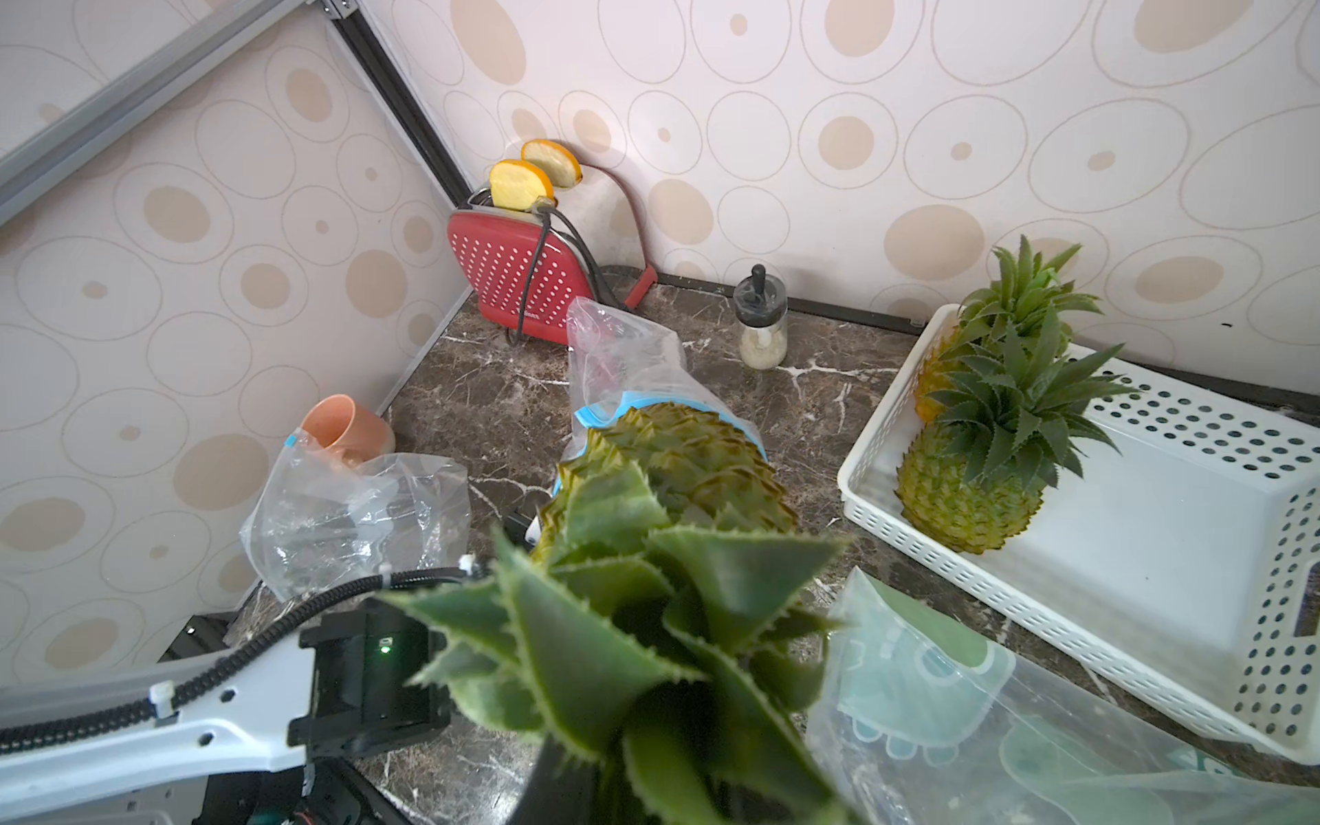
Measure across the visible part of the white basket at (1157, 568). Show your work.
Physical span ≈ 26.2 cm
Edge pixels: (1067, 653), (1162, 374)
Span in pixels = √((1162 - 1067)² + (653 - 374)²) = 295 px
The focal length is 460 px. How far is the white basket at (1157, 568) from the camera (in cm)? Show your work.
Distance = focal length · physical span / span in pixels = 460 · 26.2 / 295 = 40.9 cm
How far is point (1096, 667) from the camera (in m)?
0.403
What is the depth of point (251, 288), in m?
0.629
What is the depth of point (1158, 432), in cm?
47.1
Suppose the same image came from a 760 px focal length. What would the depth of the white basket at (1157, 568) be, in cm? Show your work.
Distance = focal length · physical span / span in pixels = 760 · 26.2 / 295 = 67.5 cm
